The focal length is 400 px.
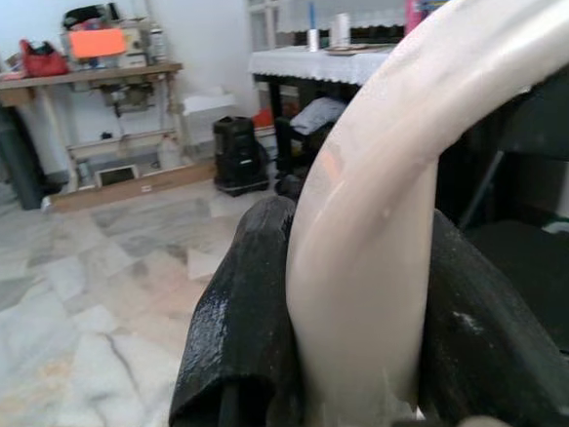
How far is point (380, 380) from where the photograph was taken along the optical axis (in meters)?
0.062

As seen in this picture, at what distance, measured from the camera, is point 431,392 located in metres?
0.062

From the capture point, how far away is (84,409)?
1.019m

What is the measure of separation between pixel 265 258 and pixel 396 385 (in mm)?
29

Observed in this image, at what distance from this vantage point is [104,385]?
108.1cm

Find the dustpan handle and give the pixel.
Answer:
[372, 258]

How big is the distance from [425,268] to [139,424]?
1.107 metres

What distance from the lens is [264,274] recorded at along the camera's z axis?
0.210 feet

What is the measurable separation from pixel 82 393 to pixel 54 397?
73mm

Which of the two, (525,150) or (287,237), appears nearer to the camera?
(287,237)

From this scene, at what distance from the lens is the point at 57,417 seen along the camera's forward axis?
1.006 meters

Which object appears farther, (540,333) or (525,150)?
(525,150)

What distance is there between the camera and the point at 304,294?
0.191 ft

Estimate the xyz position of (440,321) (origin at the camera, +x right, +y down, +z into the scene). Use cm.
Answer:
(2.4, 1.7, 6.0)

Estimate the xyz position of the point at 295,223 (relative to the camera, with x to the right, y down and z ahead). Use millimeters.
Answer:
(2, 2, 62)

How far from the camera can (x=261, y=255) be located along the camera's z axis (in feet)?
0.219

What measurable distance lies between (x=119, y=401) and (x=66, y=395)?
0.153m

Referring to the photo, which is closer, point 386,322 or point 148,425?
point 386,322
